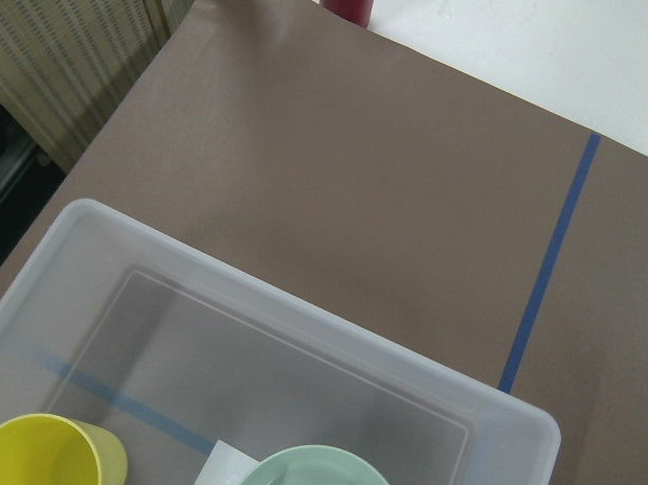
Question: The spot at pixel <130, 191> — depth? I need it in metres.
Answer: 0.413 meters

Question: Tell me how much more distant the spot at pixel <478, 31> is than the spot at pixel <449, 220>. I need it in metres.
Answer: 0.179 meters

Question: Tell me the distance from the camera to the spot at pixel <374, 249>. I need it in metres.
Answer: 0.410 meters

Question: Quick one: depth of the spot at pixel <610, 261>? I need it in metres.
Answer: 0.420 meters

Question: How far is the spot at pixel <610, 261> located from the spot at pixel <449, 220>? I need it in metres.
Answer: 0.143 meters

